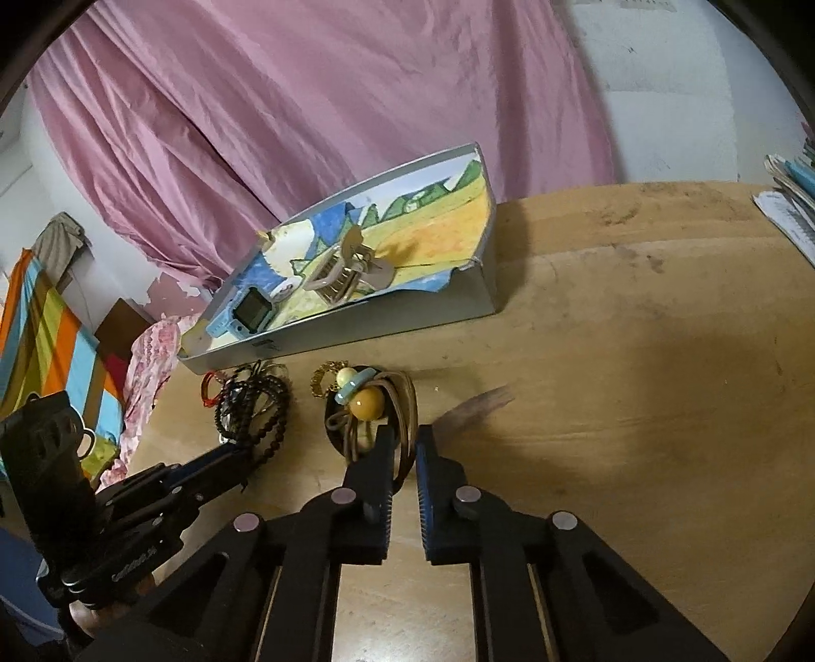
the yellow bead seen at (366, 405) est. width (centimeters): 1.7
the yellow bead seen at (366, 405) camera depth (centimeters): 15.1
